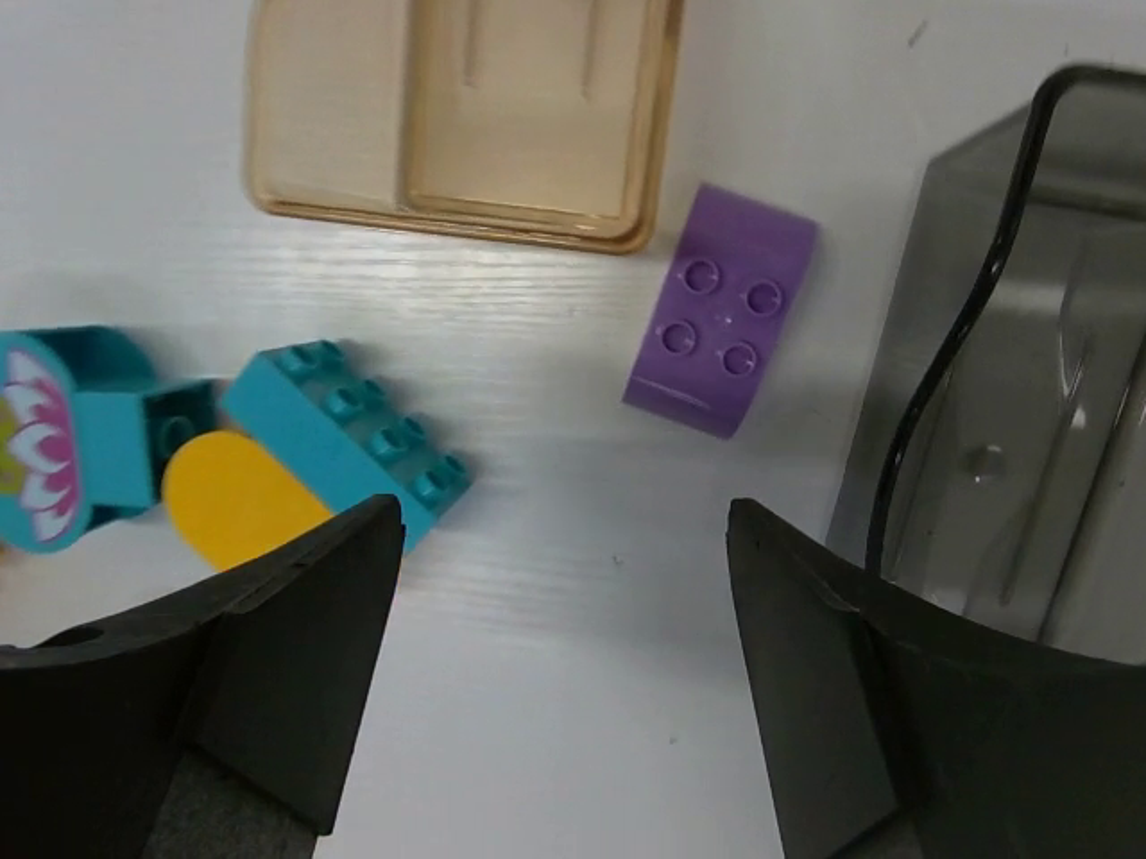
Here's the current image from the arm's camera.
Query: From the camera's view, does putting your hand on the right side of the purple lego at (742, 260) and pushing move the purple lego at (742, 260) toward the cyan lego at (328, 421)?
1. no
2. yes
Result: 2. yes
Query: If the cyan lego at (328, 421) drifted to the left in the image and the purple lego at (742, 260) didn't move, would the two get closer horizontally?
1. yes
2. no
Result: 2. no
